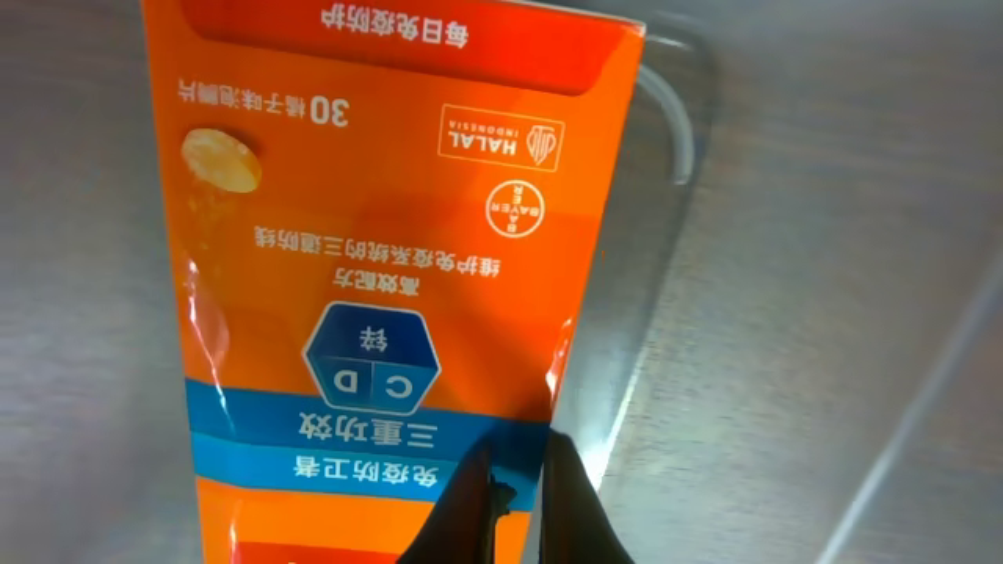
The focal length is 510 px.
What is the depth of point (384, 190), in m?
0.083
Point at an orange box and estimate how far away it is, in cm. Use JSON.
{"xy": [387, 130], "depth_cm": 8.0}
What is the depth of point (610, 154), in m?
0.083
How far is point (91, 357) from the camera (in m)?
0.136
